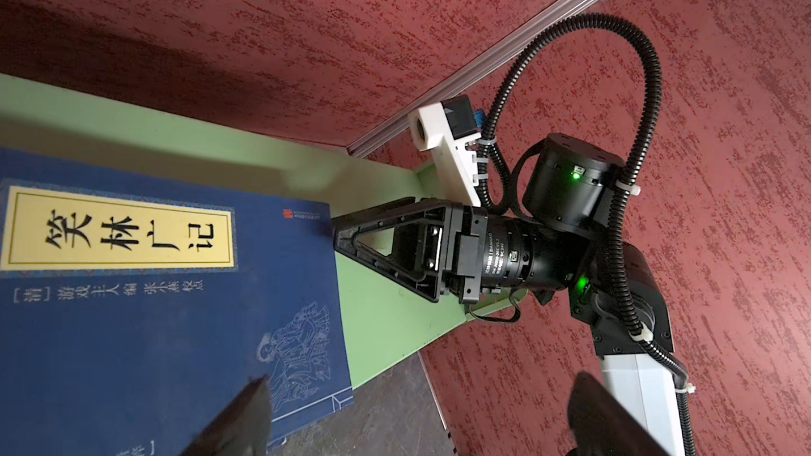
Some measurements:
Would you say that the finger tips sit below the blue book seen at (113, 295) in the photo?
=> yes
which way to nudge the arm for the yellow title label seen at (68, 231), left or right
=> left
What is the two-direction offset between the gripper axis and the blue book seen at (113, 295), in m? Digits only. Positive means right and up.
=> (-0.127, -0.023)
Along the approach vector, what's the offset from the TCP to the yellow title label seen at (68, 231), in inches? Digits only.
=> 2.5
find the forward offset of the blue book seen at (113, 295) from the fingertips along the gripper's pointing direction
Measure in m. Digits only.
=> 0.058
